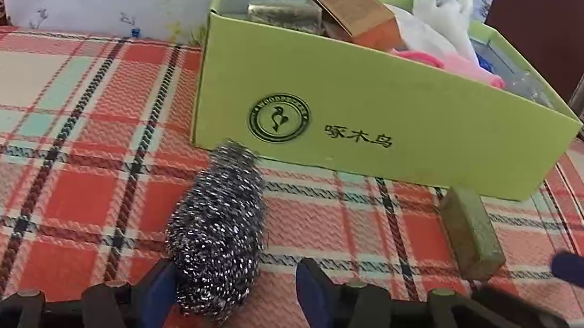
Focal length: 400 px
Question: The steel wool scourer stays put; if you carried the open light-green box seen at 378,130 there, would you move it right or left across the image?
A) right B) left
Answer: B

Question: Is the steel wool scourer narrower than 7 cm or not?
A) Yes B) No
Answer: A

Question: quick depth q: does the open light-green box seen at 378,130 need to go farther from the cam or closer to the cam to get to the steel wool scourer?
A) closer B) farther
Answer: A

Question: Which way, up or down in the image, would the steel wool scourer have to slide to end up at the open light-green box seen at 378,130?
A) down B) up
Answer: B

